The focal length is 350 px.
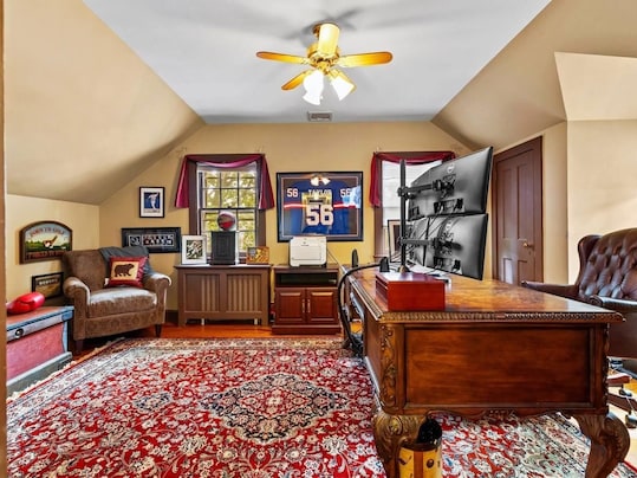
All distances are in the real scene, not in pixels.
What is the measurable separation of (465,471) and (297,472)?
76cm

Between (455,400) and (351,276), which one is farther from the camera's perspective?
(351,276)

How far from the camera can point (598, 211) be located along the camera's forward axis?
2906mm

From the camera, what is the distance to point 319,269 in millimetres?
3887

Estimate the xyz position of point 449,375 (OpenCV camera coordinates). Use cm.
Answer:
(42, 44, 111)

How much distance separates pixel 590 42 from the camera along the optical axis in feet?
7.49

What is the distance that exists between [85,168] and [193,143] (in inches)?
49.8

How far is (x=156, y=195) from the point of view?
4.42 metres

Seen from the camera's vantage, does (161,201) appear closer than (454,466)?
No

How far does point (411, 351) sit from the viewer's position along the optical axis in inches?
43.5

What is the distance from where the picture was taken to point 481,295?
1398 mm

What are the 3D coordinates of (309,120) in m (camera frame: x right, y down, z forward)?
(-0.12, -1.46, 4.28)

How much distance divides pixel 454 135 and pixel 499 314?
3768 millimetres

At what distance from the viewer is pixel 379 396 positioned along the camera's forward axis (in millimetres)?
1143

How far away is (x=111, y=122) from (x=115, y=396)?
240cm

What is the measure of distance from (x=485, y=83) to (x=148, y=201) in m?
4.01

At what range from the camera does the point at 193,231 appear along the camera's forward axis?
4.45 metres

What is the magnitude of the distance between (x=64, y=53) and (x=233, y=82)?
1.29m

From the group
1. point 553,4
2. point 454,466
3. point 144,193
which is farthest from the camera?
point 144,193

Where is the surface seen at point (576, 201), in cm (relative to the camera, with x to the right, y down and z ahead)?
(217, -31, 293)

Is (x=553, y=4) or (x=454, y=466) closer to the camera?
(x=454, y=466)

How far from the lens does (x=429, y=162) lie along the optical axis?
4353 millimetres

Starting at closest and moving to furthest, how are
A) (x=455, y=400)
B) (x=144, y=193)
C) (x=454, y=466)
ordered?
1. (x=455, y=400)
2. (x=454, y=466)
3. (x=144, y=193)
